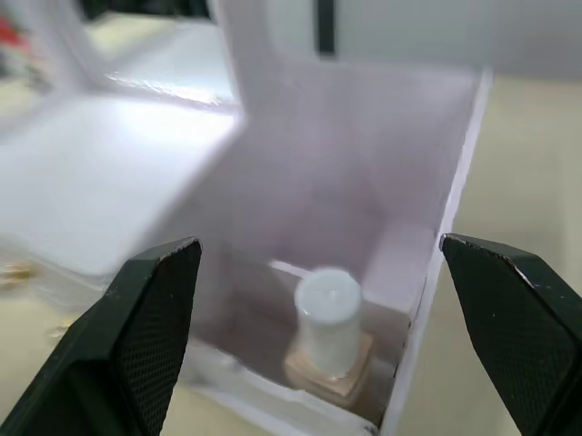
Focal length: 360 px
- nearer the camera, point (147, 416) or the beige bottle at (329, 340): point (147, 416)
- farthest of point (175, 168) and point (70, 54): point (70, 54)
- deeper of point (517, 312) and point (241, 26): point (241, 26)
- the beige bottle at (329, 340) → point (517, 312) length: 7.9cm
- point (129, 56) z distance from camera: 28.7cm
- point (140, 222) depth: 15.5cm
